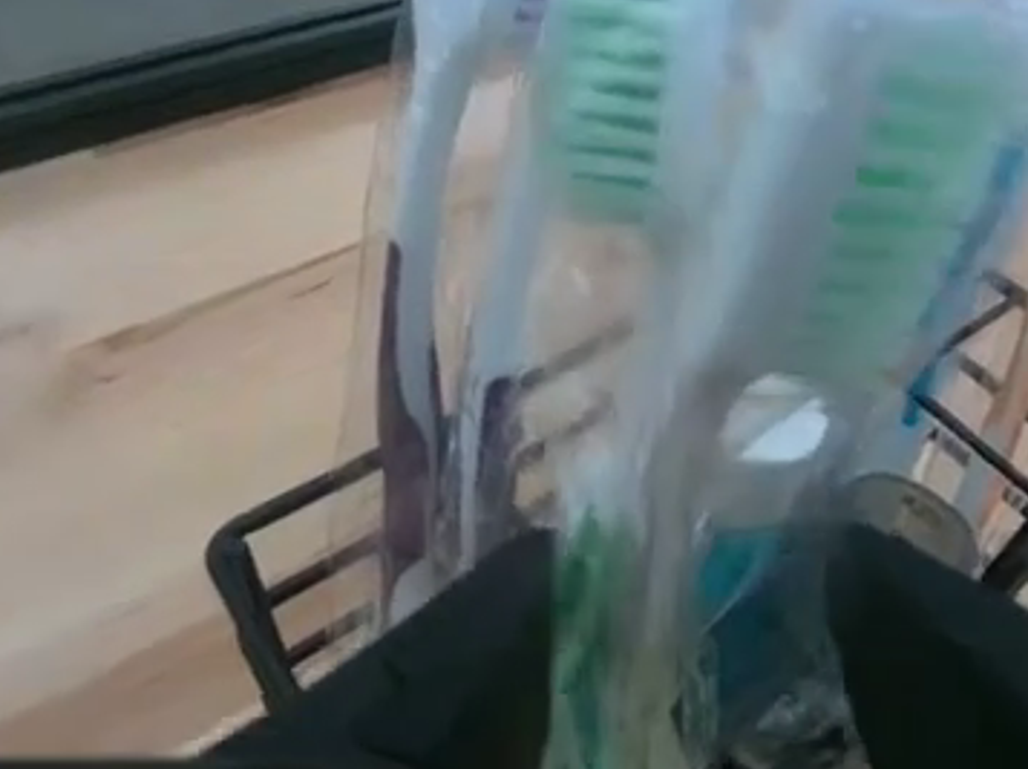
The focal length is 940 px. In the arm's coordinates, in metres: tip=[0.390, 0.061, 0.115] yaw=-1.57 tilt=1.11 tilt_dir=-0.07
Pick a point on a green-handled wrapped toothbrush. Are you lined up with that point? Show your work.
Green-handled wrapped toothbrush: pixel (620, 588)
Going straight down, the gripper lands at: (705, 554)
Error right in the image ~ -0.011 m
Error up in the image ~ -0.010 m
Image right, in the arm's axes = (cos(yaw), sin(yaw)) = (cos(-1.57), sin(-1.57)) = (0.001, -1.000)
Image up, in the arm's axes = (-sin(yaw), cos(yaw)) = (1.000, 0.001)
Move = error right * image right + error up * image up = -0.011 * (0.001, -1.000) + (-0.010) * (1.000, 0.001) = (-0.010, 0.011) m
Goal = tip + move = (0.390, 0.061) + (-0.010, 0.011) = (0.380, 0.072) m
Distance to move = sqrt((-0.010)**2 + 0.011**2) = 0.015 m
Lined up (within 0.02 m)? 0.015 < 0.02, so yes
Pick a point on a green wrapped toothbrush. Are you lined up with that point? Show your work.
Green wrapped toothbrush: pixel (609, 643)
Going straight down, the gripper lands at: (705, 554)
Error right in the image ~ -0.011 m
Error up in the image ~ -0.013 m
Image right, in the arm's axes = (cos(yaw), sin(yaw)) = (cos(-1.57), sin(-1.57)) = (0.001, -1.000)
Image up, in the arm's axes = (-sin(yaw), cos(yaw)) = (1.000, 0.001)
Move = error right * image right + error up * image up = -0.011 * (0.001, -1.000) + (-0.013) * (1.000, 0.001) = (-0.013, 0.011) m
Goal = tip + move = (0.390, 0.061) + (-0.013, 0.011) = (0.377, 0.072) m
Distance to move = sqrt((-0.013)**2 + 0.011**2) = 0.017 m
Lined up (within 0.02 m)? 0.017 < 0.02, so yes
